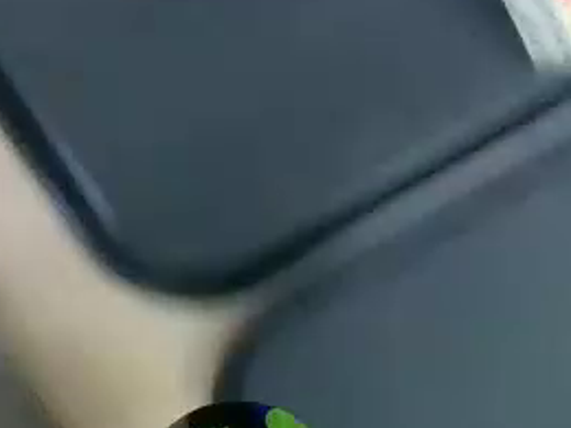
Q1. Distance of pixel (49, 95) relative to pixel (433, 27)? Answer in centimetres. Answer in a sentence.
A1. A string stretched from pixel (433, 27) to pixel (49, 95) would measure 16.3 centimetres.

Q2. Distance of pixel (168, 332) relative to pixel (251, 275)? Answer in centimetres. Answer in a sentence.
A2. A string stretched from pixel (251, 275) to pixel (168, 332) would measure 4.5 centimetres.

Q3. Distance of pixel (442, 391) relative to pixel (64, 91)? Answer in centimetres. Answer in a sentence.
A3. A string stretched from pixel (64, 91) to pixel (442, 391) would measure 21.6 centimetres.

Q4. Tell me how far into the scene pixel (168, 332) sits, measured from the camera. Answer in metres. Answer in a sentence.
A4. Pixel (168, 332) has a depth from the camera of 0.347 metres.

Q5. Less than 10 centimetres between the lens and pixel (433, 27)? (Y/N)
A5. N

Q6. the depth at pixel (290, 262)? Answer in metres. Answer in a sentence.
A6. From the viewpoint of this photo, pixel (290, 262) is 0.343 metres away.

